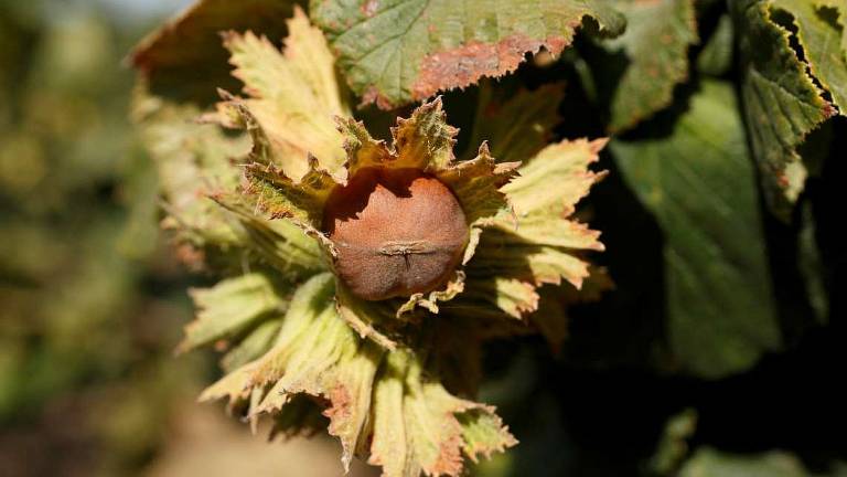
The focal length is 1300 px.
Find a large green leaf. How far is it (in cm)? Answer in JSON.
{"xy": [707, 235], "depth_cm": 20.5}
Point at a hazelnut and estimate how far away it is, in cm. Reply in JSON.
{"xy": [395, 232], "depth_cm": 15.8}
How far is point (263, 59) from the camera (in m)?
0.175
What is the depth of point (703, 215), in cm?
20.4
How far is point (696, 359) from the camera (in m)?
0.211
